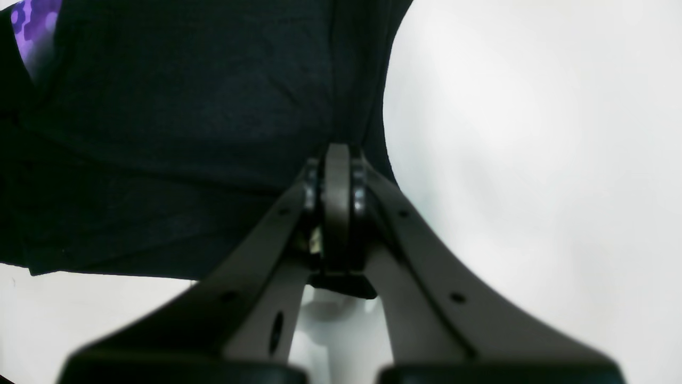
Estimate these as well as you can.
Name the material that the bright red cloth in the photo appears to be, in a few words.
The cloth is black, not red; it looks like fabric.
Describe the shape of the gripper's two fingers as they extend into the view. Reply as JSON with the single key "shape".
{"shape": "long and tapering"}
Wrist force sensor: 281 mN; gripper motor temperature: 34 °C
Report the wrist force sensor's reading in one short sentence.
The wrist force sensor reads 281 mN.
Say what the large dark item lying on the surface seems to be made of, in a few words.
Soft fabric
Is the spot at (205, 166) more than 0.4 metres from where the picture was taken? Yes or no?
No.
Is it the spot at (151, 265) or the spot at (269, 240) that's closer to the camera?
The closer one is the spot at (269, 240).
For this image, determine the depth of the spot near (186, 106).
Around 0.167 metres.
